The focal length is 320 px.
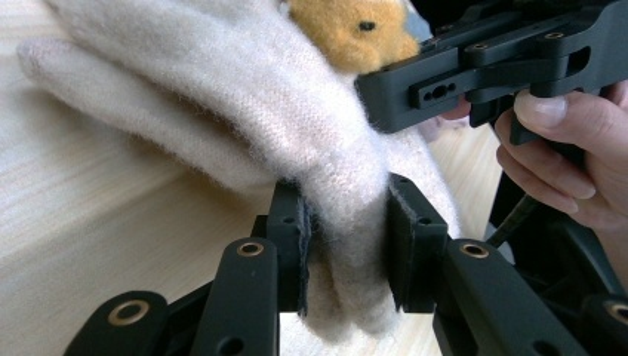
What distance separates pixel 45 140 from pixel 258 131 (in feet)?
0.291

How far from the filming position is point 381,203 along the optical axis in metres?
0.089

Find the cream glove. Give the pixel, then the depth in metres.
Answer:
[245,111], 0.084 metres

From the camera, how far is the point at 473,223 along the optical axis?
0.295m

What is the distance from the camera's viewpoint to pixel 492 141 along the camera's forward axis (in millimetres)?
407

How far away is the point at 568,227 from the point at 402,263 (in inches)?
14.99

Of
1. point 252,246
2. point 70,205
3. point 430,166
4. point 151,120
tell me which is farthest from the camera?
point 430,166

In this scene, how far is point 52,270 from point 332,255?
3.62 inches

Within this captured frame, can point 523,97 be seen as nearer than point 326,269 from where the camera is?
No

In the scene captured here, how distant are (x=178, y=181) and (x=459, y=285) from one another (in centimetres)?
11.9

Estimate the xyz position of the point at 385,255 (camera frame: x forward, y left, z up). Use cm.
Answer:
(8.9, -2.0, -2.2)

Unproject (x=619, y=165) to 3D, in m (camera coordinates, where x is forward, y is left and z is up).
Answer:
(0.138, -0.132, 0.006)

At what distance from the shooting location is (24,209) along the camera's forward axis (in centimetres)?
10.5

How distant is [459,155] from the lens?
0.330 meters

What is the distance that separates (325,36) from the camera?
0.110m

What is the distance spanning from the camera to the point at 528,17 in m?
0.141

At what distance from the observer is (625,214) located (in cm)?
16.5
